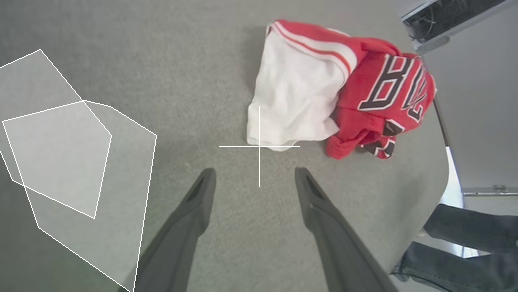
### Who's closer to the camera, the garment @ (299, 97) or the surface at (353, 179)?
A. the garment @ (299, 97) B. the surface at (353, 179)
A

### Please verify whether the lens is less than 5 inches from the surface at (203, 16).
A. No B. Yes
A

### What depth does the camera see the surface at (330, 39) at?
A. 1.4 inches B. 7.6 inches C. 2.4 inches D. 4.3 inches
B

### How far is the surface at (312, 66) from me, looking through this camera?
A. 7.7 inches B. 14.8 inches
A

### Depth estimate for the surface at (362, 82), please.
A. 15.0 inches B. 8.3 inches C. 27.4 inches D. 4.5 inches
B

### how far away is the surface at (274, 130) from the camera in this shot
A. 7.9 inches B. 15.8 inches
A

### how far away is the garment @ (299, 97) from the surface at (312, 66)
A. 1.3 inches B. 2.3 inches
A

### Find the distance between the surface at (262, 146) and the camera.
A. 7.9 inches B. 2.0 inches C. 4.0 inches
A

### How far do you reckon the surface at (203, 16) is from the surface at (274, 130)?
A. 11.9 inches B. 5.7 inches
B

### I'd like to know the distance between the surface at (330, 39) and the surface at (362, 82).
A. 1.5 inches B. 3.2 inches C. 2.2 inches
C

